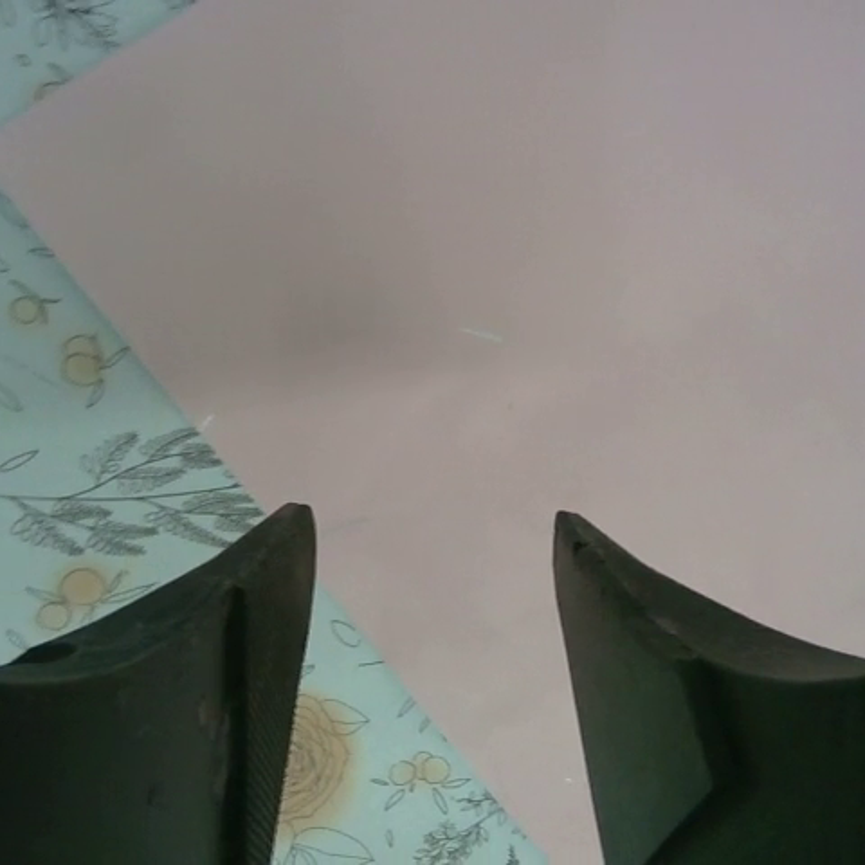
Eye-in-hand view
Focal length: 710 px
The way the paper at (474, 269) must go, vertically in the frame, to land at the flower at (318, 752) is down.
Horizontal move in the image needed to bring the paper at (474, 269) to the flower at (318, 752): left.
